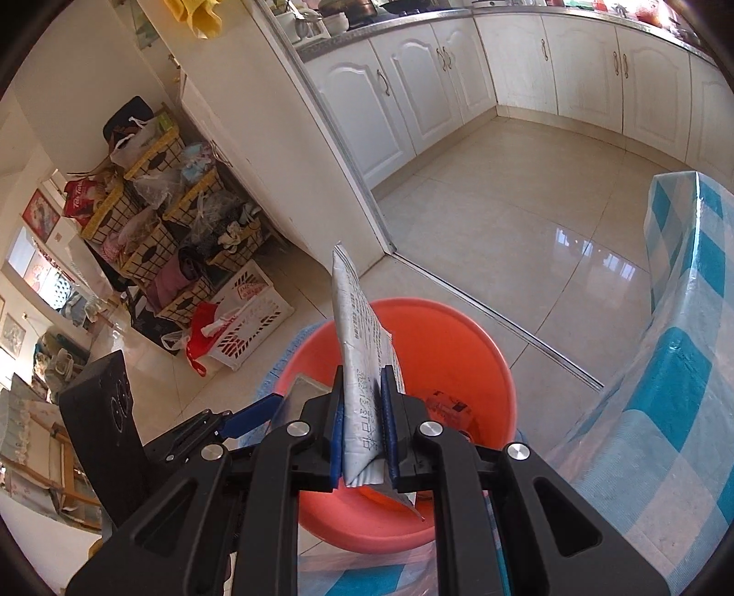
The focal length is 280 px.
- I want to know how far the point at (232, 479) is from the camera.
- ~0.062 m.
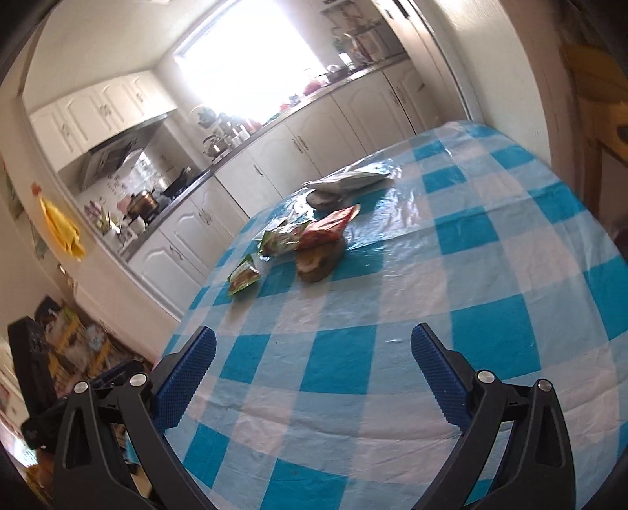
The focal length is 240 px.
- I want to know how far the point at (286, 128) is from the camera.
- ~1.619 m.
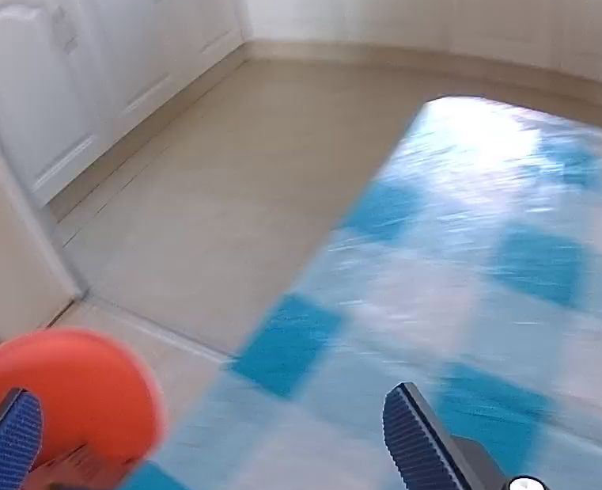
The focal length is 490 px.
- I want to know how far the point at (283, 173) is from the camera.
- ~1.371 m.
